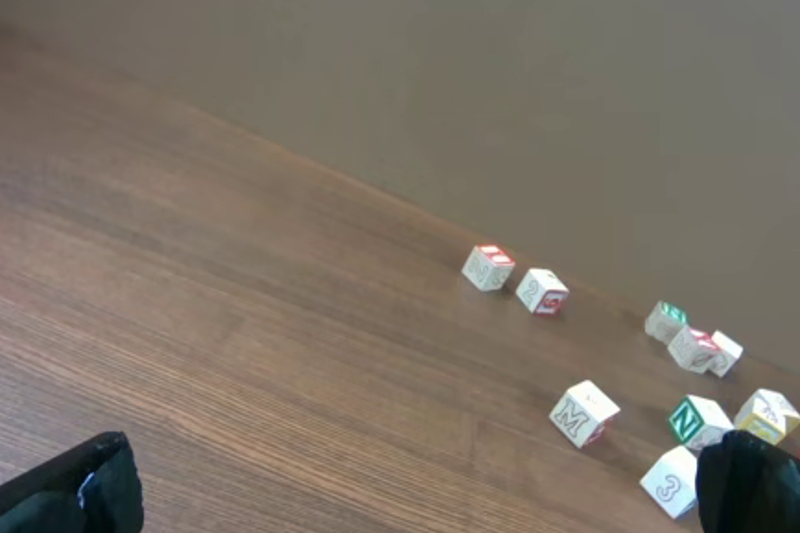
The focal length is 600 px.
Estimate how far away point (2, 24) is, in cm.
56.2
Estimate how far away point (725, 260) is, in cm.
63.0
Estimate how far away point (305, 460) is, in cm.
30.0
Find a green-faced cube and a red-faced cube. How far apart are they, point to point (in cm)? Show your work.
Green-faced cube: pixel (699, 423), depth ≈ 44.6 cm
Red-faced cube: pixel (544, 294), depth ≈ 52.8 cm
Difference in the image plane ≈ 13.6 cm
Depth difference = 52.8 - 44.6 = 8.2 cm
Distance = √(difference in the image plane² + depth difference²) = √(13.6² + 8.2²) = 15.9 cm
